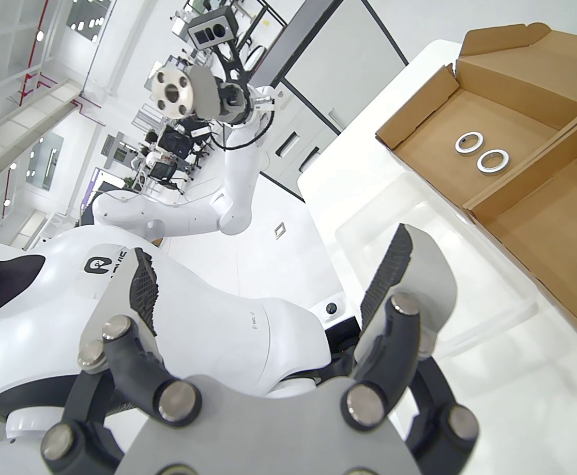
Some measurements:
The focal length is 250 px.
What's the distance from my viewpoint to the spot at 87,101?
approx. 4386 mm
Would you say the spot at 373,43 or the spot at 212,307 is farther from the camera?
the spot at 373,43
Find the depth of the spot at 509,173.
approx. 379 mm
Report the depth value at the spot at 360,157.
approx. 747 mm
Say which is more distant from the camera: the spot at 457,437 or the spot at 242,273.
the spot at 242,273
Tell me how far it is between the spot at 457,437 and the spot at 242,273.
approx. 2510 mm
